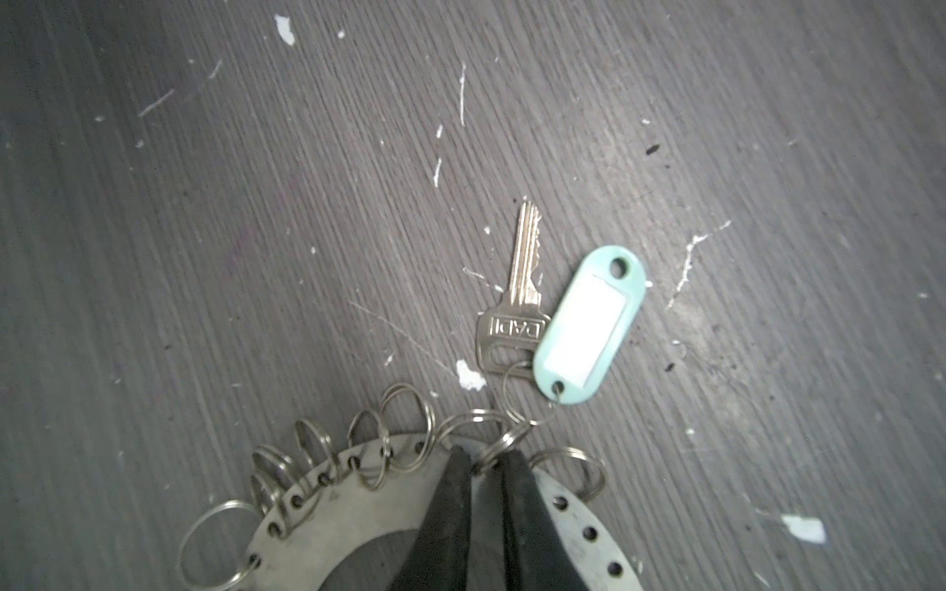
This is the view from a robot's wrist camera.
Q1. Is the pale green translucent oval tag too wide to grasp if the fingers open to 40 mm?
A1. No

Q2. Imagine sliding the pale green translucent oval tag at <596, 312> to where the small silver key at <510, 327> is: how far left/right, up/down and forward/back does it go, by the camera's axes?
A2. Left 26 mm; down 5 mm; forward 5 mm

